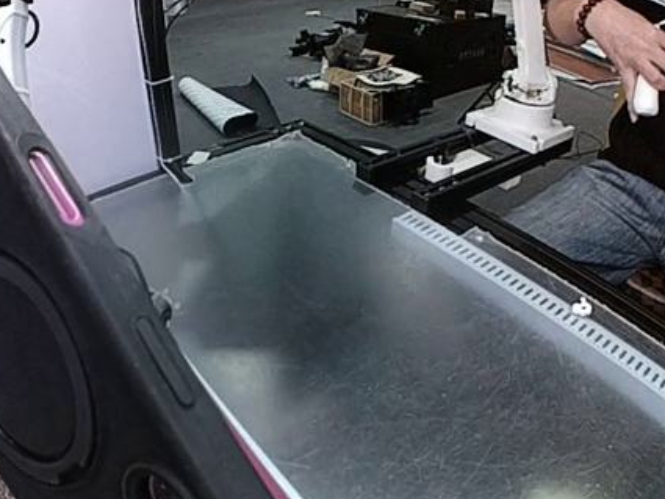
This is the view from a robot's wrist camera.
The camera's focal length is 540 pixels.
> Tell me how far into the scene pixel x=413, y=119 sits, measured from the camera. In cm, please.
~319.3 cm.
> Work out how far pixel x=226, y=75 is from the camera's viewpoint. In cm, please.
~380.1 cm.
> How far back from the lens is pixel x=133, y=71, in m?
~0.716 m.
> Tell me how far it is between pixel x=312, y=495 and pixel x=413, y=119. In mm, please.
~3023 mm.
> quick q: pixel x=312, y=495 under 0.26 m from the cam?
No.
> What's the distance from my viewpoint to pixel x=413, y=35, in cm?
~327.5 cm.
